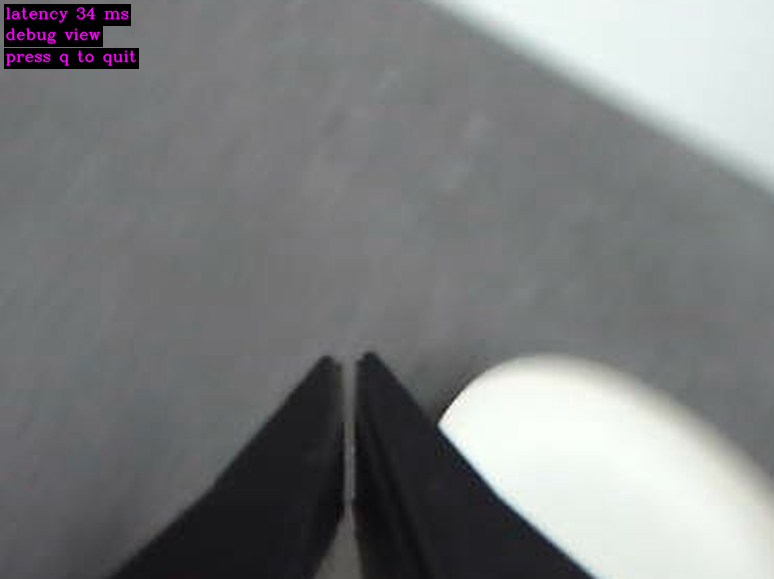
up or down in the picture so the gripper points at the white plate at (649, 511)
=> down
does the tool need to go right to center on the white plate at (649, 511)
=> yes
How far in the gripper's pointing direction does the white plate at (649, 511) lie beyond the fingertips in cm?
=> ~18.7cm
